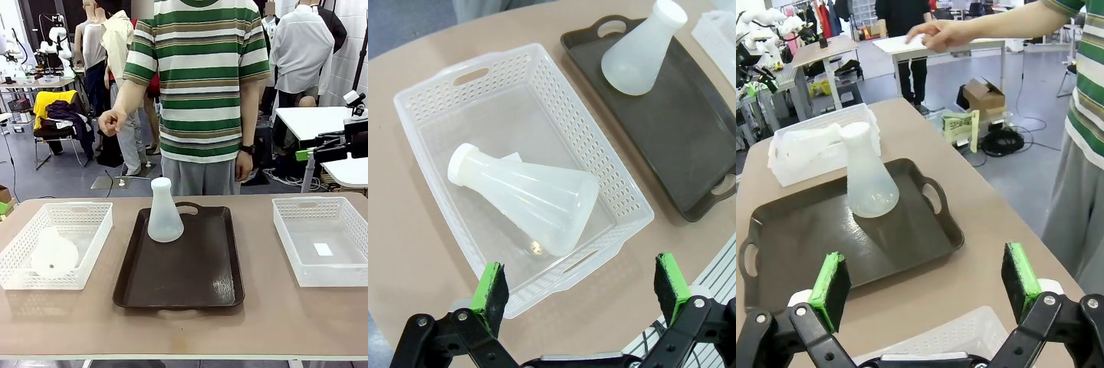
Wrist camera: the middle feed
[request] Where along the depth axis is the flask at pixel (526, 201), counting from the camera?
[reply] 0.292 metres
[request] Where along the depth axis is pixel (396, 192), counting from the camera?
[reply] 0.331 metres
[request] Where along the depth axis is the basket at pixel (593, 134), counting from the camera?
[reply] 0.347 metres
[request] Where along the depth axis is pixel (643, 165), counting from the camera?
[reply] 0.433 metres
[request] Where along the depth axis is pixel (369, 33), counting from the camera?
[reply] 1.321 metres
